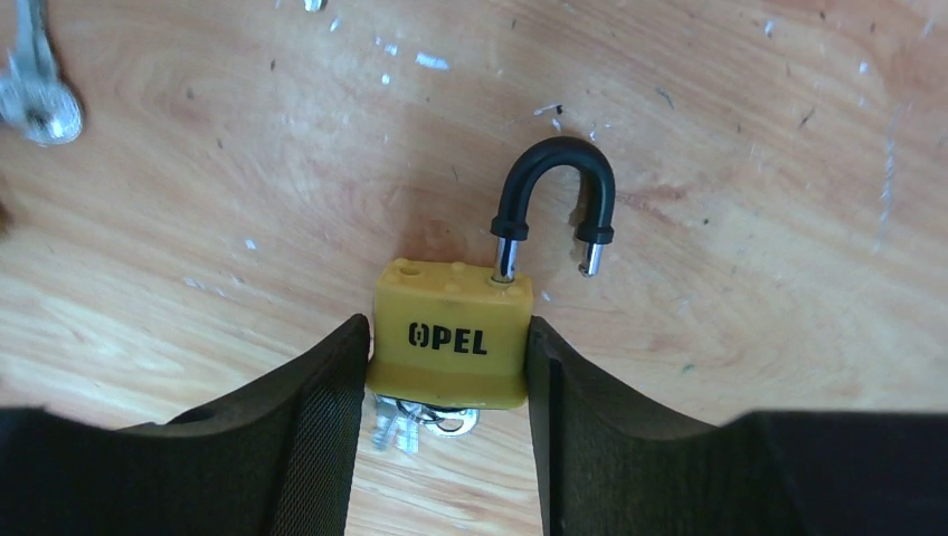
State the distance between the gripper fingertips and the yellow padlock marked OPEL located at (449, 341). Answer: The gap is 0.017 m.
